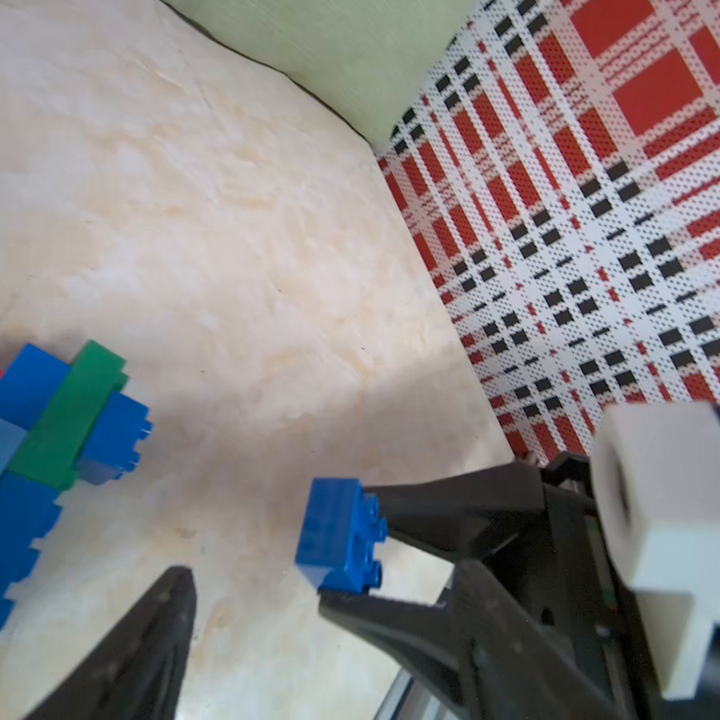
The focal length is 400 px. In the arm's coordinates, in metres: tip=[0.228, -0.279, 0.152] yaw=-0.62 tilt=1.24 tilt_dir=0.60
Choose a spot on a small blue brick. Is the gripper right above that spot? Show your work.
Small blue brick: at (345, 526)
Spot straight below the gripper: (95, 624)
Error right in the picture ~ 0.036 m
Error up in the picture ~ 0.023 m
Picture right, in the arm's axes = (cos(yaw), sin(yaw)) = (cos(-0.62), sin(-0.62)) = (0.814, -0.581)
Picture up, in the arm's axes = (-sin(yaw), cos(yaw)) = (0.581, 0.814)
Move = error right * picture right + error up * picture up = 0.036 * (0.814, -0.581) + 0.023 * (0.581, 0.814) = (0.043, -0.002) m
New position = tip + move = (0.228, -0.279) + (0.043, -0.002) = (0.271, -0.281) m
Length of the move = sqrt(0.043**2 + (-0.002)**2) = 0.043 m
Lined up (within 0.02 m)? 0.043 >= 0.02, so no
